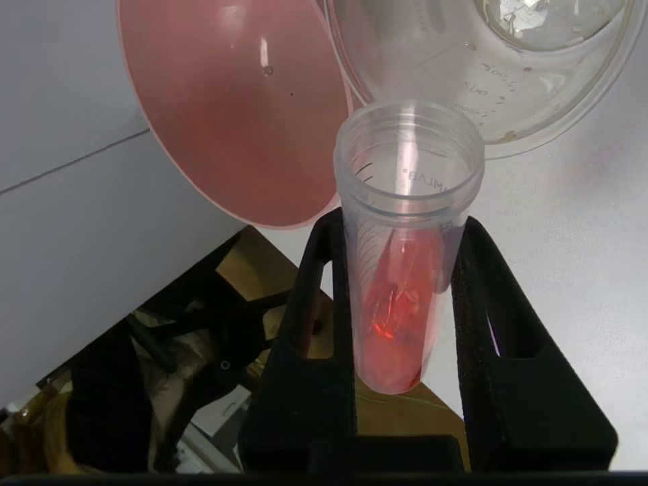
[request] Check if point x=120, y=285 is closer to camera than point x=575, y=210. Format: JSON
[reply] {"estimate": false}
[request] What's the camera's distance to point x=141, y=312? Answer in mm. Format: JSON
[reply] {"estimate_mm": 992}
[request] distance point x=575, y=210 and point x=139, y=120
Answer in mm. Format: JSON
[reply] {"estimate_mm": 364}
